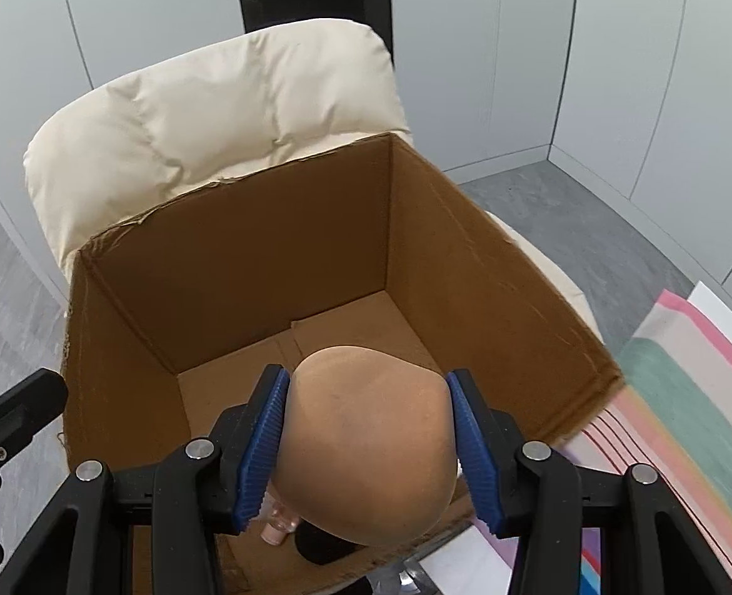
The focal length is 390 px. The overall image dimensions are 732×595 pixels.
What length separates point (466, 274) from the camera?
0.306m

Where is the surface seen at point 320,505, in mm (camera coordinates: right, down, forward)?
(-13, 58, 96)

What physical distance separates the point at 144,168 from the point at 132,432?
0.315 metres

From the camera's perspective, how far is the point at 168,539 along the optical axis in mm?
51

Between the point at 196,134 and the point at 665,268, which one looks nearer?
the point at 196,134

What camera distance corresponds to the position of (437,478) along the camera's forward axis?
96 mm

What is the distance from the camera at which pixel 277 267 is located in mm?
375

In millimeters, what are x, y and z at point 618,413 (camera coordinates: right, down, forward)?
(259, 123, 322)

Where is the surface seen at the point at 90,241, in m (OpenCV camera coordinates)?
(-0.220, -0.041, 0.248)

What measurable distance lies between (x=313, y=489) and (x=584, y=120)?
5.059 ft

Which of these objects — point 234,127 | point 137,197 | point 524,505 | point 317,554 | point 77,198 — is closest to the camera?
point 524,505

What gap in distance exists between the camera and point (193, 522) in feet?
0.183

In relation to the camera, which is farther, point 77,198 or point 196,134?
point 196,134

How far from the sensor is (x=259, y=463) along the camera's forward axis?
8.4 cm

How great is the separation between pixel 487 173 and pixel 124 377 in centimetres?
139.1

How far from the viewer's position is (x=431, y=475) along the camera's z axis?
9.6cm

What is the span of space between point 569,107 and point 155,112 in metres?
1.432

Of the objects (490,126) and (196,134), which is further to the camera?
(490,126)

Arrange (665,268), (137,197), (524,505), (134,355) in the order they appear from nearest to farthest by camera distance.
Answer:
1. (524,505)
2. (134,355)
3. (137,197)
4. (665,268)

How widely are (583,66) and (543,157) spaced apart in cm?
45.7

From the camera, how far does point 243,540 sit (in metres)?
0.302

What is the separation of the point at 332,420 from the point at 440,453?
0.103 feet

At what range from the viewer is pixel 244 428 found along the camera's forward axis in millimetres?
88
